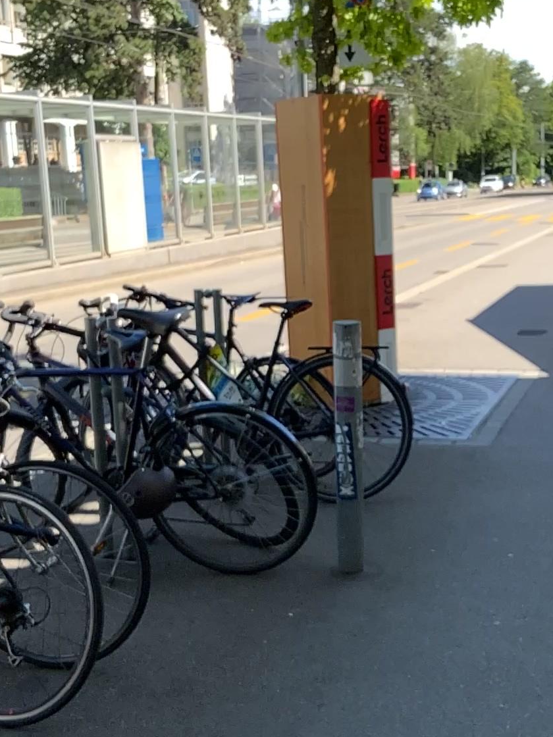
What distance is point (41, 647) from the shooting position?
3.47 meters

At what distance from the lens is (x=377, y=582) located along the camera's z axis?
12.6 feet

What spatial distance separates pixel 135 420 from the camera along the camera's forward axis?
395 cm

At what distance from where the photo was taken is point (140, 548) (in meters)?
3.24

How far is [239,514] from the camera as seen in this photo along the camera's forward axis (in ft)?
13.0

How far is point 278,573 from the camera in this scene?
159 inches

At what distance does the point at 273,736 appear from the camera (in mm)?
2814

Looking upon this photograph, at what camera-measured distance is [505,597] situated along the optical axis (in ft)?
11.9

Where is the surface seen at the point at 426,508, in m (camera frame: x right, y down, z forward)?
(0.67, 0.63, 4.69)

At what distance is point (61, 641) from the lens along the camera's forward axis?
138 inches
